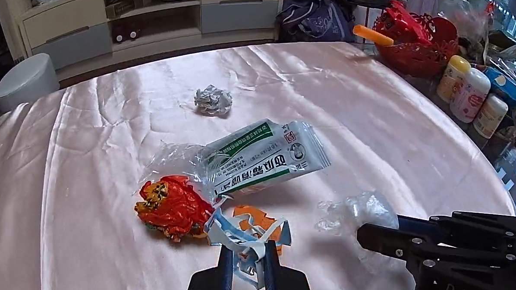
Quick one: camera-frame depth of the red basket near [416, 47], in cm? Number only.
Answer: 39.3
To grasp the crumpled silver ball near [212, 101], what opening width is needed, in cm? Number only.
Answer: 4.7
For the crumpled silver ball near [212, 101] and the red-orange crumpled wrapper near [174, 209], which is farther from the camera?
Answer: crumpled silver ball
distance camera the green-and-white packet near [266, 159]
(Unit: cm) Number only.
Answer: 22.3
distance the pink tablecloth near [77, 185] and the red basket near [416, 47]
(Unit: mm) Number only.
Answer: 593
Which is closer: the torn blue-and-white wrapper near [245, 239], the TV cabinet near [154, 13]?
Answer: torn blue-and-white wrapper
